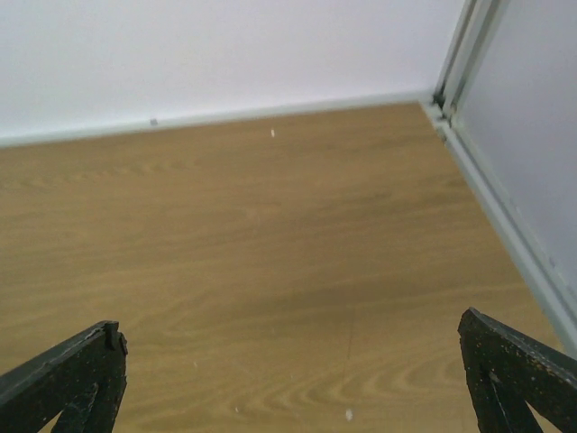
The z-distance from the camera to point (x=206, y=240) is 31 cm.
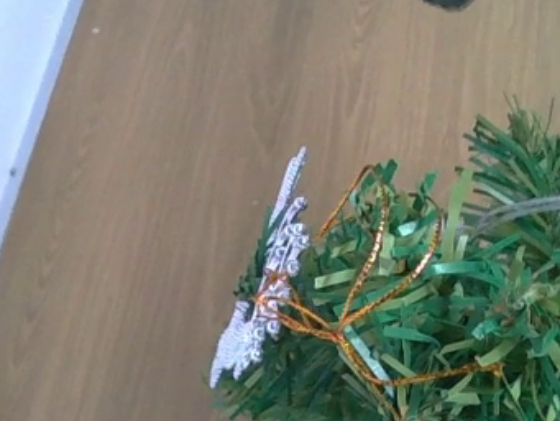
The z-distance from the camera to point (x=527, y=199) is 19 cm.
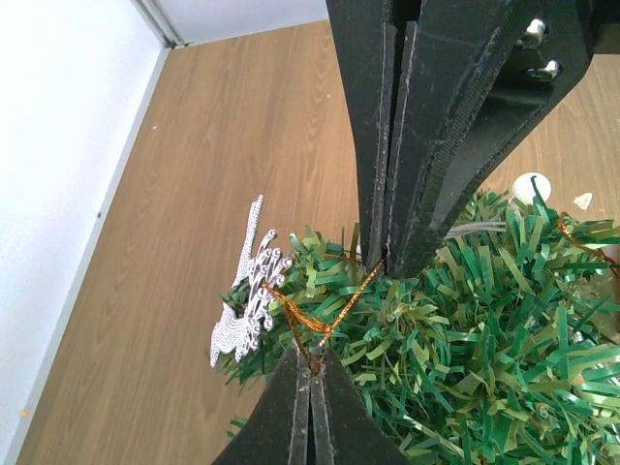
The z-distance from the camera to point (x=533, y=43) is 8 cm.
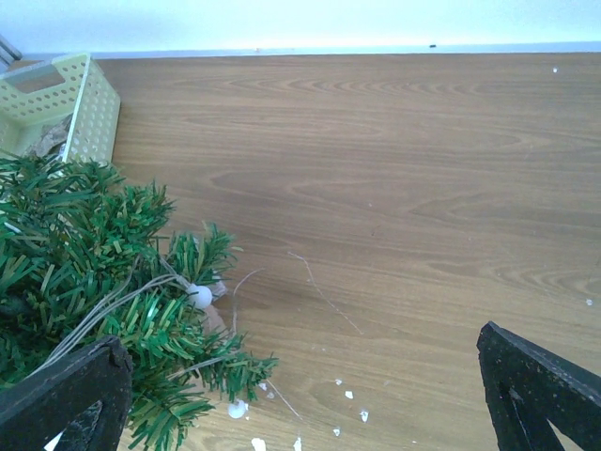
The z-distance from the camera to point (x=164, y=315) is 19 cm.
